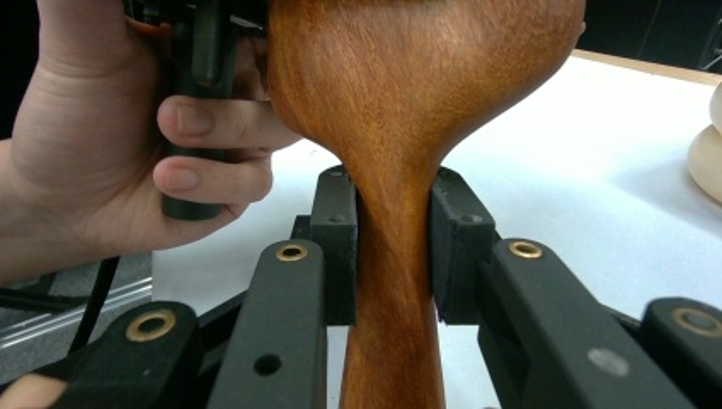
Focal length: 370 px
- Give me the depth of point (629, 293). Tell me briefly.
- Depth: 16.9cm.
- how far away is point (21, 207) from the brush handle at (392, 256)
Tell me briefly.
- Estimated: 15.9cm.
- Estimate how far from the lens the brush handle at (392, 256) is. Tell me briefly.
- Roughly 7.7cm.
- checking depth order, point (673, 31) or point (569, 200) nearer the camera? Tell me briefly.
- Point (569, 200) is in front.
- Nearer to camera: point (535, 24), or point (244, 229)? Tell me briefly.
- Point (535, 24) is closer.
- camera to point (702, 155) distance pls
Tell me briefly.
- Looks like 21.5cm.
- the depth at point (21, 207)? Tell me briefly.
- It's roughly 14.7cm from the lens.
